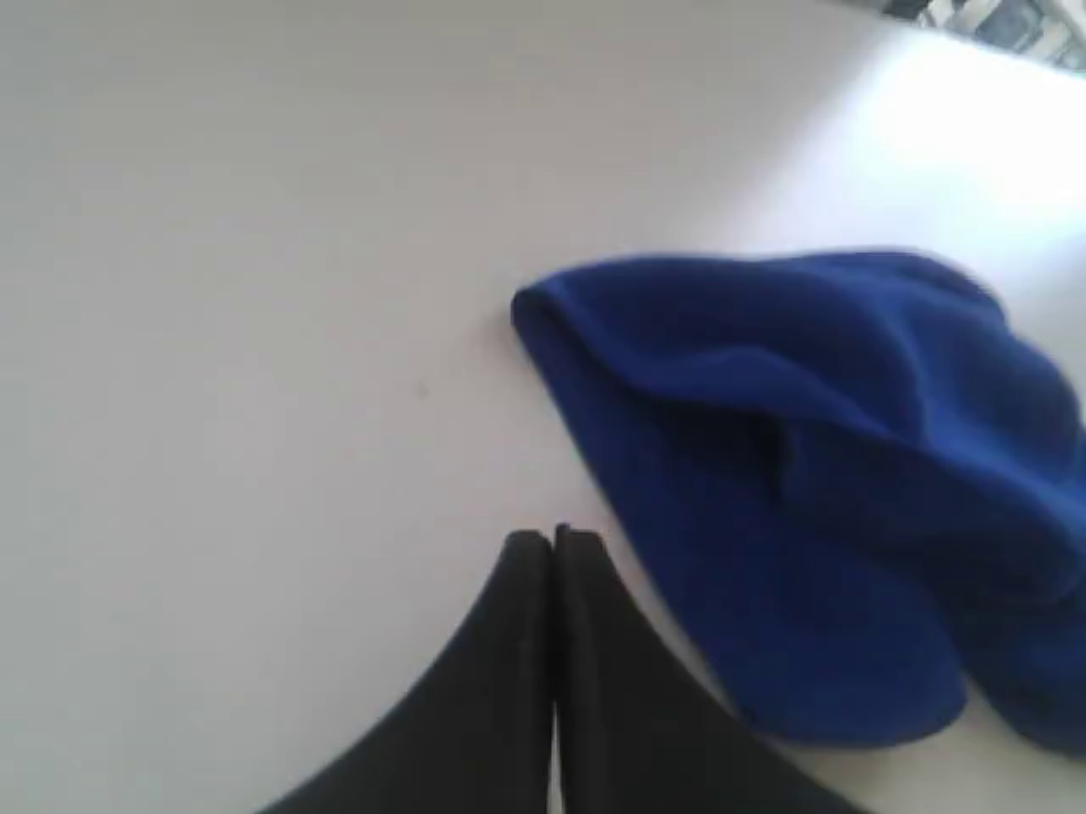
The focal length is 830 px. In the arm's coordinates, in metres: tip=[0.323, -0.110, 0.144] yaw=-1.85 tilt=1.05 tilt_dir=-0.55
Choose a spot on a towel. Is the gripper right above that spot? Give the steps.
Towel: pixel (815, 492)
Spot straight below the gripper: (345, 761)
Offset right in the image ≈ 0.129 m
Offset up in the image ≈ 0.082 m
Image right, in the arm's axes = (cos(yaw), sin(yaw)) = (cos(-1.85), sin(-1.85)) = (-0.276, -0.961)
Image up, in the arm's axes = (-sin(yaw), cos(yaw)) = (0.961, -0.276)
Move = offset right × image right + offset up × image up = 0.129 × (-0.276, -0.961) + 0.082 × (0.961, -0.276) = (0.043, -0.147) m
Target = tip + move = (0.323, -0.110) + (0.043, -0.147) = (0.366, -0.257) m
Length of the move = √(0.043² + (-0.147)²) = 0.153 m
Lined up (within 0.02 m)? 0.153 ≥ 0.02, so no
